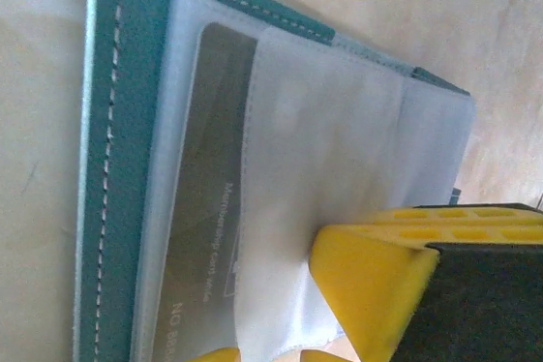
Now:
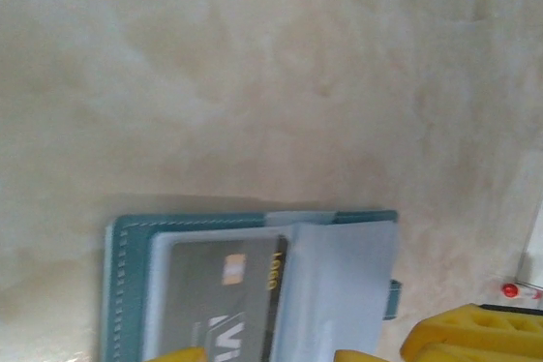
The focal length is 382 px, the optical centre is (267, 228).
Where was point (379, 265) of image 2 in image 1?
[442, 166]
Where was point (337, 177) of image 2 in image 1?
[411, 29]
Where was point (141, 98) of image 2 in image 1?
out of view
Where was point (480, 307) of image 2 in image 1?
moved
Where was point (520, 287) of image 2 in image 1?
hidden
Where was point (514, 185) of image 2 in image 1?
out of view
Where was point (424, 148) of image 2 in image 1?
[500, 29]
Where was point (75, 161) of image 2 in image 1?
out of view
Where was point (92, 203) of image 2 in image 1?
out of view
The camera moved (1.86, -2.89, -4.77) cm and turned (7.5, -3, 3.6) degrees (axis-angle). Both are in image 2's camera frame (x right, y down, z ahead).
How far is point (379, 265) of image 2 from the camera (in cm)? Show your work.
Match in image 1: (442, 166)
Lens distortion: small
Without the rotation = (442, 166) rotated by (-7.5, 3, -3.6) degrees = (461, 204)
Shift in x = 461 - 379 = 82 px
Pixels from centre = 461 - 267 = 194 px
Depth = (focal length * move right - pixels from centre * move ahead) / shift = (382 * 1.86 - 194 * (-4.77)) / 82 = (710.52 - (-925.38)) / 82 = 1635.9 / 82 = 20.0 cm
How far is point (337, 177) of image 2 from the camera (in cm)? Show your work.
Match in image 1: (411, 29)
Lens distortion: small
Without the rotation = (411, 29) rotated by (-7.5, 3, -3.6) degrees = (414, 77)
Shift in y = 77 - 177 = -100 px
Pixels from centre = 77 - 228 = -151 px
Depth = (focal length * move down - pixels from centre * move ahead) / shift = (382 * (-2.89) - (-151) * (-4.77)) / (-100) = (-1103.98 - 720.27) / (-100) = -1824.25 / (-100) = 18.2 cm
